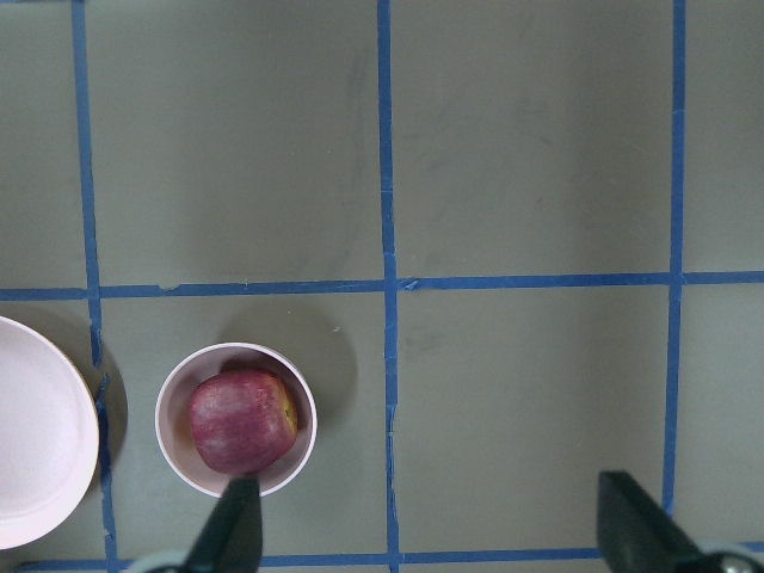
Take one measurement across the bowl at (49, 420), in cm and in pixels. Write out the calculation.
Real span ≈ 15.7 cm
Edge pixels: (49, 340), (49, 530)
Apparent span = 530 - 340 = 190 px
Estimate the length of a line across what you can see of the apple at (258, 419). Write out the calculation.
Real span ≈ 7.5 cm
Edge pixels: (191, 427), (296, 416)
Apparent span = sqrt((296 - 191)^2 + (427 - 416)^2) = 106 px
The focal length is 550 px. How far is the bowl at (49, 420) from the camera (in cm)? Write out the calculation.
Distance from the camera = focal length * real span / apparent span = 550 * 15.7 / 190 = 45.4 cm
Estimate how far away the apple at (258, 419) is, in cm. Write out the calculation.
Distance from the camera = focal length * real span / apparent span = 550 * 7.5 / 106 = 38.9 cm
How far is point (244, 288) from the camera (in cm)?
45.3
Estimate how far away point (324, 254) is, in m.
0.45
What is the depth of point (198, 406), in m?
0.40
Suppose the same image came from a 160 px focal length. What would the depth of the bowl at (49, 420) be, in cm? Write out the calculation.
Distance from the camera = focal length * real span / apparent span = 160 * 15.7 / 190 = 13.2 cm
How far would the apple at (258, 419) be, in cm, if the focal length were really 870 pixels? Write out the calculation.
Distance from the camera = focal length * real span / apparent span = 870 * 7.5 / 106 = 61.6 cm
